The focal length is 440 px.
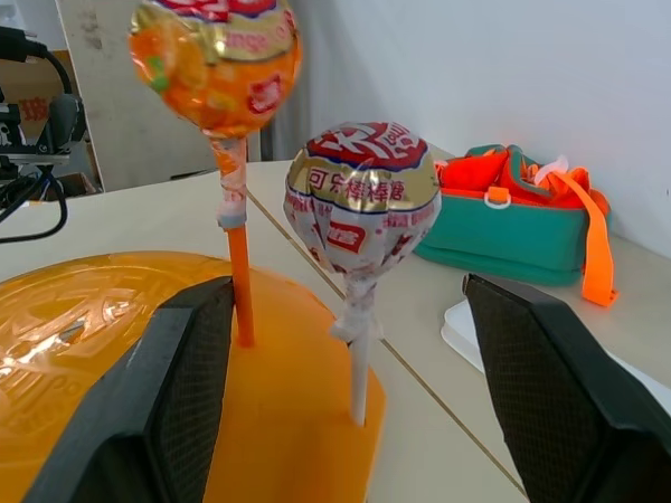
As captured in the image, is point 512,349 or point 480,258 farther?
point 480,258

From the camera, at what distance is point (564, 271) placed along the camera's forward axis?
0.474m

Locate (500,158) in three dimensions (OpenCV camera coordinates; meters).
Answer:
(0.196, -0.111, 0.526)

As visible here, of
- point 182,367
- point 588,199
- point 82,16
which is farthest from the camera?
point 82,16

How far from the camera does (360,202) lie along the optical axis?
10.8cm

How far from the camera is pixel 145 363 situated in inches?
2.51

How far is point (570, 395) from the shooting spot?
6.2 centimetres

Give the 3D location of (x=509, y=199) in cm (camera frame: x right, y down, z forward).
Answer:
(18.8, -5.6, 47.7)

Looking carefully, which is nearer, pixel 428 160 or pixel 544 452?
pixel 544 452

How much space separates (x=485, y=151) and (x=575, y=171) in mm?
144

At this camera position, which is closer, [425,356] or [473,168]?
[425,356]

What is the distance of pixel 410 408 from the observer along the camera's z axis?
31.5cm

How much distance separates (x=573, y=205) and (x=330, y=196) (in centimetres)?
43.7

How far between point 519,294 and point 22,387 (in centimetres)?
13.4

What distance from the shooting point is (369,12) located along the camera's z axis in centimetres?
88.7

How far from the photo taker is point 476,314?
3.94 inches

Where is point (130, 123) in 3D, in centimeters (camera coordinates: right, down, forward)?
(-43.9, -27.4, 93.6)

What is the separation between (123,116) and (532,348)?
1026mm

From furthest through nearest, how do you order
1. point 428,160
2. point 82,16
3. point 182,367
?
point 82,16 > point 428,160 > point 182,367

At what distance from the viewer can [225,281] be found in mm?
103

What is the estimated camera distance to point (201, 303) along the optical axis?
0.079 m

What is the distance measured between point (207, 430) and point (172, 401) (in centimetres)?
1.8
